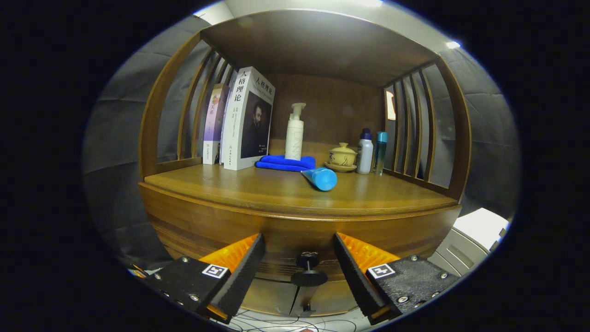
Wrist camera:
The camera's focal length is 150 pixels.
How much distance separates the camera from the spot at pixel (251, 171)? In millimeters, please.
It's 294 millimeters away.
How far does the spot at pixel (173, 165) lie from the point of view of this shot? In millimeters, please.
221 millimeters from the camera.
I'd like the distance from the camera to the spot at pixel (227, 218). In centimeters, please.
Maybe 13.8 centimeters.
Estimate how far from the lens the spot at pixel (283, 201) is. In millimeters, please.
It's about 156 millimeters away.
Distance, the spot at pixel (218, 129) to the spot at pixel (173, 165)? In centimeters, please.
Roughly 15.1 centimeters.
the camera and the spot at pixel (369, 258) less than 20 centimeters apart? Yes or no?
Yes
